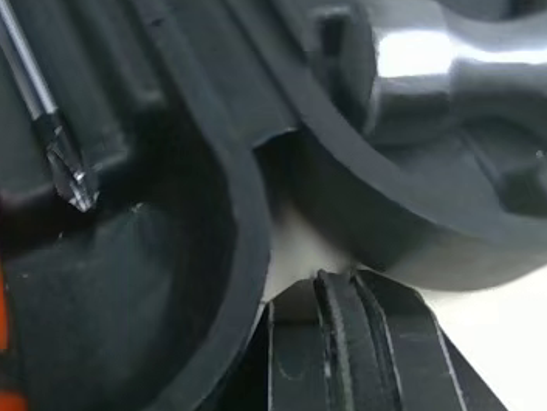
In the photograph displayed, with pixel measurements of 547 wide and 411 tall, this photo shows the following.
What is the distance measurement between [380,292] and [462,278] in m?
0.023

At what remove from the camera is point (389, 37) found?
0.095 metres

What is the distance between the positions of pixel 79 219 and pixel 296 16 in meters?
0.047

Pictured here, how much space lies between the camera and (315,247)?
112 millimetres

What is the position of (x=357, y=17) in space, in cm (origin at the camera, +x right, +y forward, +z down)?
(1.4, 10.0, -3.1)

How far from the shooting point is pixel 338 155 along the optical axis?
0.278 feet

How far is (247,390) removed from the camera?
6.9cm

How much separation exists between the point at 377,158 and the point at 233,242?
2.5 centimetres

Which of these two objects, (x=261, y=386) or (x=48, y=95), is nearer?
(x=261, y=386)

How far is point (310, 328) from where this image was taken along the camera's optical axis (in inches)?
2.97

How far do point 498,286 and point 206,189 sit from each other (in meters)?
0.055

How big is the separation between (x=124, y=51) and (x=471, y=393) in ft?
0.237

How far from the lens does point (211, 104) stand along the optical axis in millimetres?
86

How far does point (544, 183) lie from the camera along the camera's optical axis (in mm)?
98

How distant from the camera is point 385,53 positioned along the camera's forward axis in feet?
0.308

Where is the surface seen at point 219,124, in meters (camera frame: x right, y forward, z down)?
(-0.007, 0.084, -0.011)

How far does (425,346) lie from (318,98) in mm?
40

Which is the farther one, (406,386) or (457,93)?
(457,93)

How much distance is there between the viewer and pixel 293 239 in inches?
4.45

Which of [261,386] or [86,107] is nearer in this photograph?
[261,386]

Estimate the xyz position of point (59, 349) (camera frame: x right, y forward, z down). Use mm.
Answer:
(-32, 90, 21)
